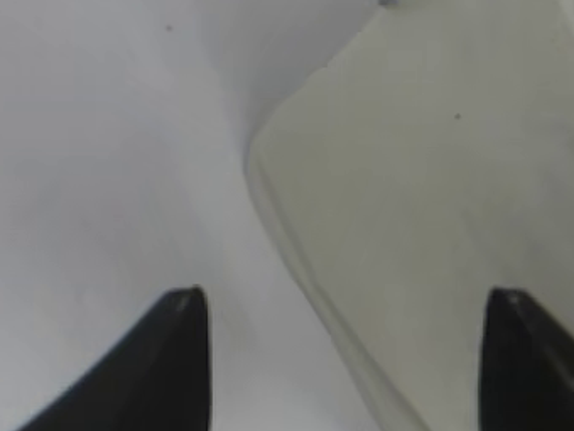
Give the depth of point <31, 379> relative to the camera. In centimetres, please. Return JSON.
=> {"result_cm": 21.5}
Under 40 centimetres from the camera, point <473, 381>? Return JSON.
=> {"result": true}
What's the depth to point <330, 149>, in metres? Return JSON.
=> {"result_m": 0.228}
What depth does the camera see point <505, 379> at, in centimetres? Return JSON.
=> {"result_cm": 10.7}
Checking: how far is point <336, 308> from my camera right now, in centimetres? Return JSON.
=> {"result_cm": 25.2}
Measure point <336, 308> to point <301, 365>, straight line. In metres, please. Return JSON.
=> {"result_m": 0.020}
